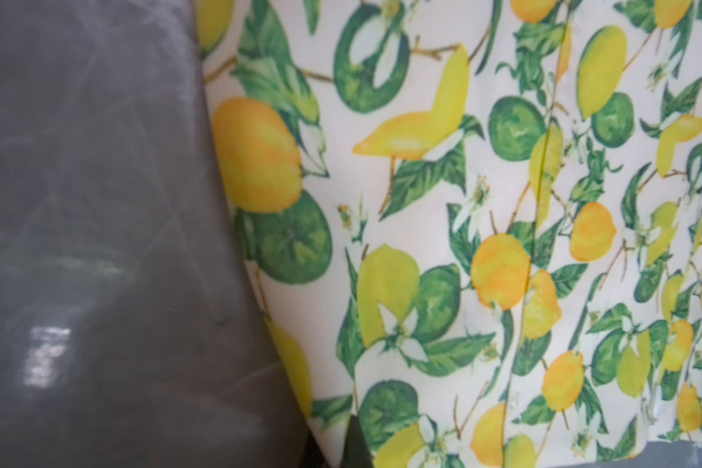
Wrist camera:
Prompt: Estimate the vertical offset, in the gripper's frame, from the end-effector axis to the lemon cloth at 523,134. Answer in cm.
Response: 6.8 centimeters up

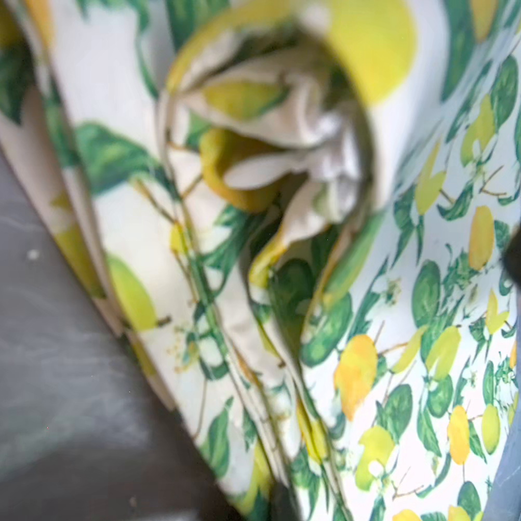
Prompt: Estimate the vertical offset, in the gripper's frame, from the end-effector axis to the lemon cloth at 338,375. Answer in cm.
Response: 3.1 centimeters up

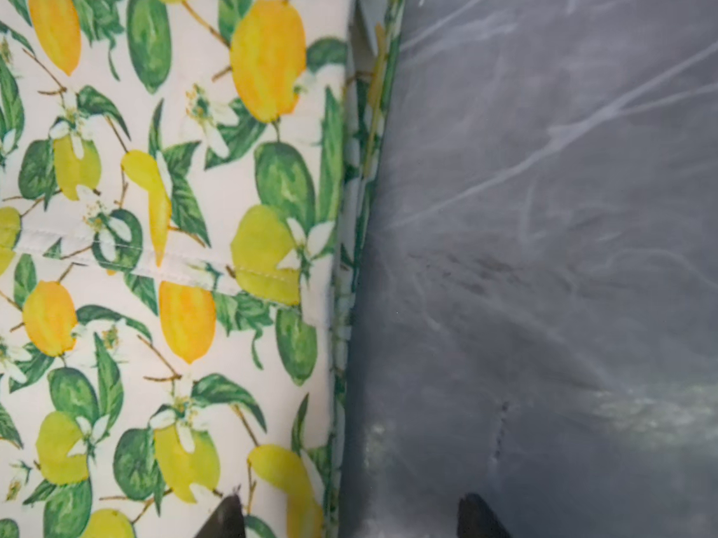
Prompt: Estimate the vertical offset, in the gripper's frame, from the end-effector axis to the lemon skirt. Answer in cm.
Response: 6.4 centimeters up

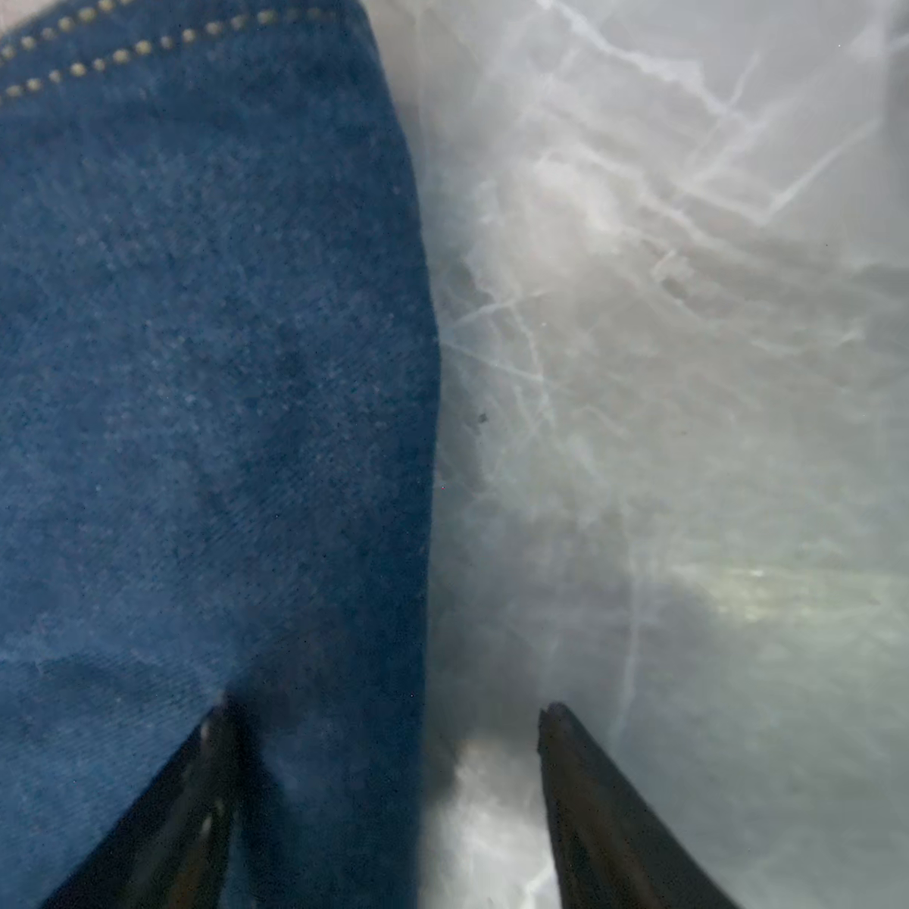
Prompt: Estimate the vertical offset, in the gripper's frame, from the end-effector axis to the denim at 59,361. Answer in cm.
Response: 5.9 centimeters up

